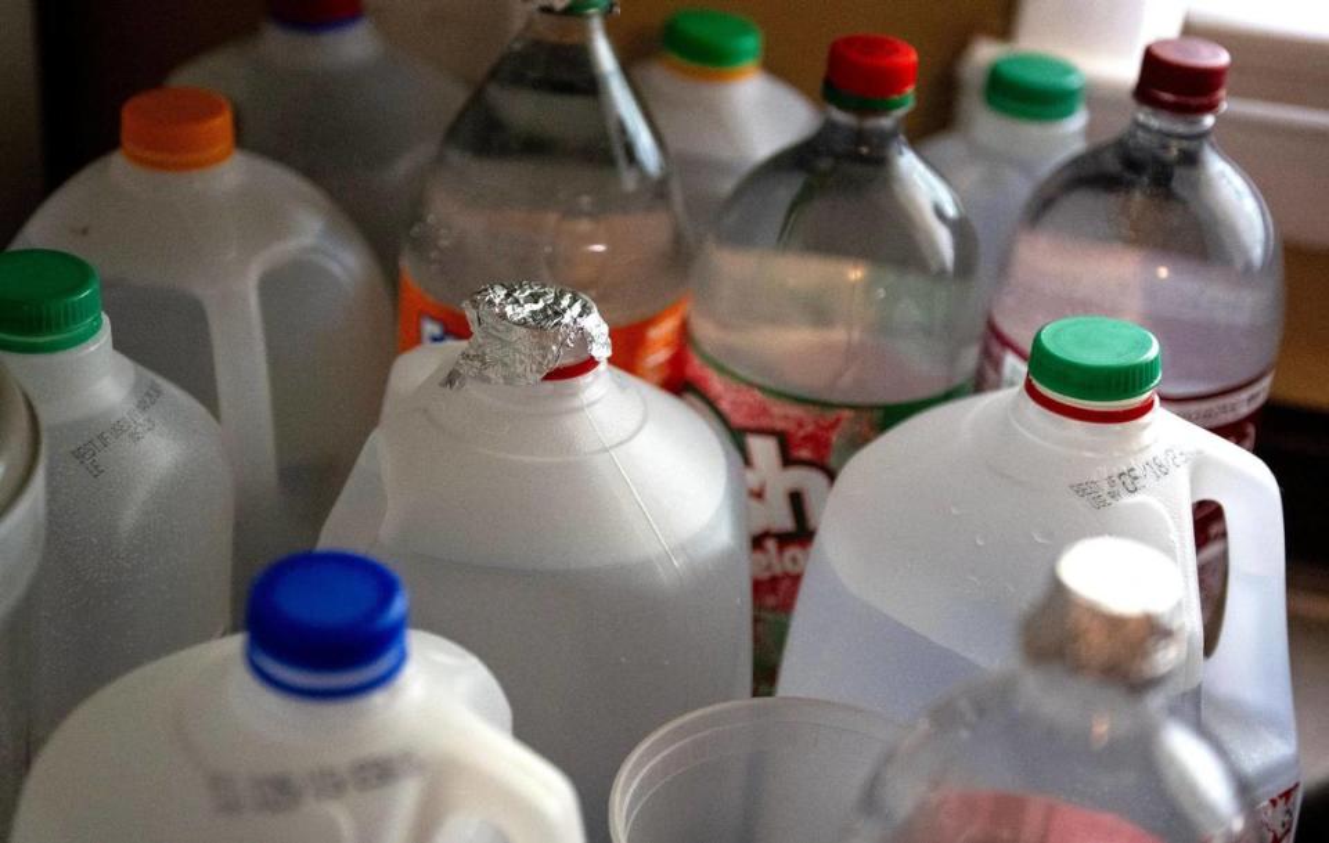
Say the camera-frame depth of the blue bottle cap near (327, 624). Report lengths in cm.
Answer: 66.4
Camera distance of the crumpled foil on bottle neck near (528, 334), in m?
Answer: 0.799
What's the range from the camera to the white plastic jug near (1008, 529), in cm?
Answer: 83.0
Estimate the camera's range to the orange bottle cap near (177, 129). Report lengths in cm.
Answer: 95.8
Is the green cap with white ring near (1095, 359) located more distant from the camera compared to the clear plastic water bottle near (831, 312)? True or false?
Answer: false
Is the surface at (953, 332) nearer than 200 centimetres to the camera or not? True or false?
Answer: true
